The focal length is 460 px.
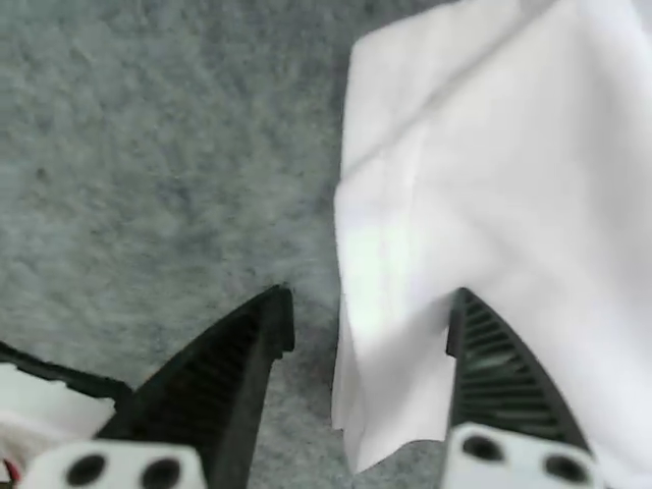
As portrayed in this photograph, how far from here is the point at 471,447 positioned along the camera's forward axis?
0.074 m

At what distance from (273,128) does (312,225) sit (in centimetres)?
2.5

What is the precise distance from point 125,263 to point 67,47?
52mm

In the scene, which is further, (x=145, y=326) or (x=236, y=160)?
(x=145, y=326)

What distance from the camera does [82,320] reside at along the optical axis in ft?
0.428

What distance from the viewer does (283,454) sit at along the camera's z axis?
155mm

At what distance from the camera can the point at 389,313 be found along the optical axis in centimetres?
12.2

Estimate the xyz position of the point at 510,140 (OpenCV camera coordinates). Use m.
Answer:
(0.039, -0.020, 0.096)

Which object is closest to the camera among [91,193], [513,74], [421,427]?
[513,74]

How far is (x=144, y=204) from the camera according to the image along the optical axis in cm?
11.1

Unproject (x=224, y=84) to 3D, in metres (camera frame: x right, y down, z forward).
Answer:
(-0.020, -0.032, 0.096)

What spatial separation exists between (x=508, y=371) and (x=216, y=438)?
55 mm

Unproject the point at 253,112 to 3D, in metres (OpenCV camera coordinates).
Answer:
(-0.014, -0.027, 0.098)

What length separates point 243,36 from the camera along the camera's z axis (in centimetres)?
9.1

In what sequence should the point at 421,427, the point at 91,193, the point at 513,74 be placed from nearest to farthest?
the point at 513,74 < the point at 91,193 < the point at 421,427

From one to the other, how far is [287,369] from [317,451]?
3.7 centimetres

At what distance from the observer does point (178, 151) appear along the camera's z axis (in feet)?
0.341

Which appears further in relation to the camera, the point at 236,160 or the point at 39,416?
the point at 39,416

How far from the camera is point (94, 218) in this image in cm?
11.4

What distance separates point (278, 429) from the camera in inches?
5.84

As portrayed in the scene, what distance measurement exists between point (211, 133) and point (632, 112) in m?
0.086

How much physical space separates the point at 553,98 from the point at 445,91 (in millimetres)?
21
